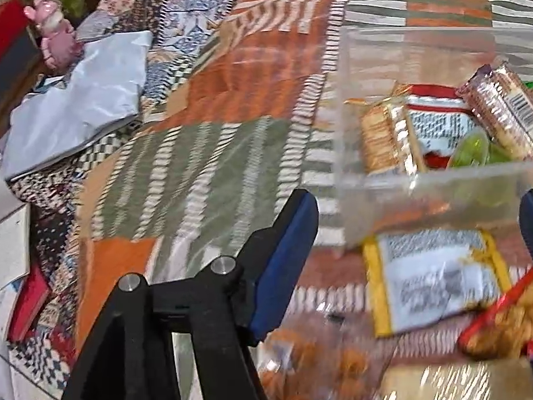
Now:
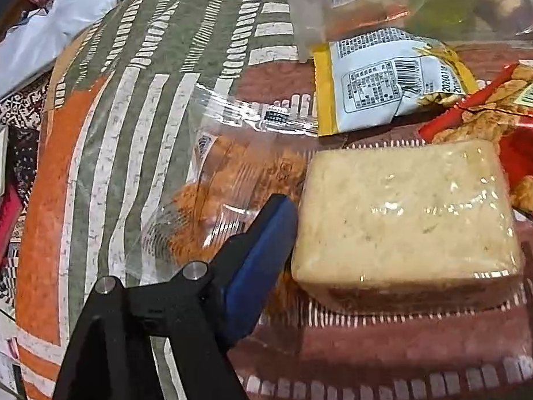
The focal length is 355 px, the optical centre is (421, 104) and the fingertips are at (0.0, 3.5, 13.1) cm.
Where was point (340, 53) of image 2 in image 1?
[390, 254]
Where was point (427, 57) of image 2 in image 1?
[470, 265]
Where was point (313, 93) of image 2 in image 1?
[365, 285]
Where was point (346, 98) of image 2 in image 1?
[400, 303]
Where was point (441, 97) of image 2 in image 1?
[481, 303]
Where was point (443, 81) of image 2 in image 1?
[483, 287]
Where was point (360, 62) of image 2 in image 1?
[411, 269]
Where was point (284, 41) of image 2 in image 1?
[329, 222]
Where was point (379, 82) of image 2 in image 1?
[429, 291]
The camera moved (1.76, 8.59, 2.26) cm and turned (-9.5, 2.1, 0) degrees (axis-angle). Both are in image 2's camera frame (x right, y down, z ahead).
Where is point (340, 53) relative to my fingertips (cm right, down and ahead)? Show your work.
Same point in image 1: (390, 254)
Lens distortion: too large to triangulate
Estimated depth ≈ 19.2 cm
Right of the camera = (x - centre x) * depth / focal length = (340 - 421) * 19.2 / 355 = -4.4 cm
Down from the camera = (y - centre y) * depth / focal length = (53 - 104) * 19.2 / 355 = -2.8 cm
Offset = (right, down, depth) - fingertips = (-4.4, -2.8, 19.2) - (0.0, 3.5, 13.1) = (-4.4, -6.3, 6.1) cm
Would closing now pinch that exact spot? no
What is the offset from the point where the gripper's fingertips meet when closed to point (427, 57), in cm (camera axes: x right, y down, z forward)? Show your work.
Same point in image 1: (470, 265)
Lens distortion: too large to triangulate
Estimated depth ≈ 18.5 cm
Right of the camera = (x - centre x) * depth / focal length = (427 - 421) * 18.5 / 355 = 0.3 cm
Down from the camera = (y - centre y) * depth / focal length = (57 - 104) * 18.5 / 355 = -2.4 cm
Offset = (right, down, depth) - fingertips = (0.3, -2.4, 18.5) - (0.0, 3.5, 13.1) = (0.3, -5.9, 5.4) cm
Would closing now pinch that exact spot? no
